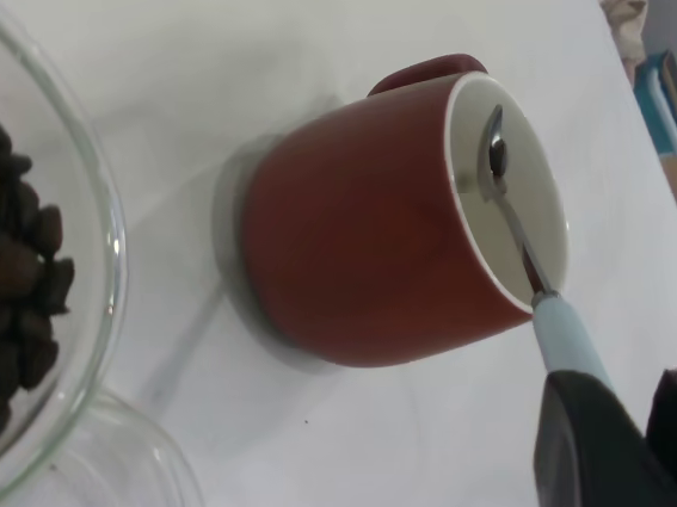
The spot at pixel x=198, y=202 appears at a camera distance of 0.241m.
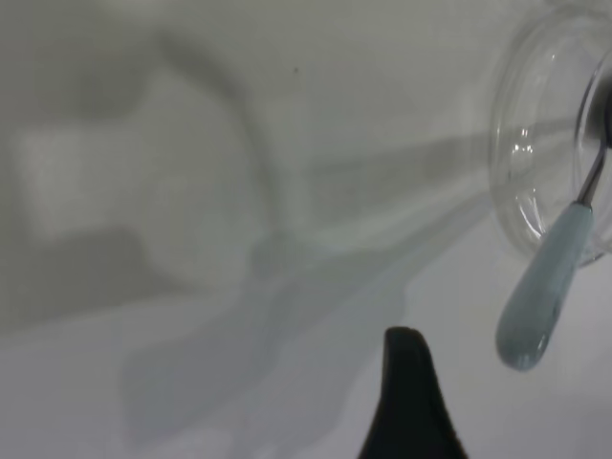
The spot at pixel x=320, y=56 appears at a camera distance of 0.149m.
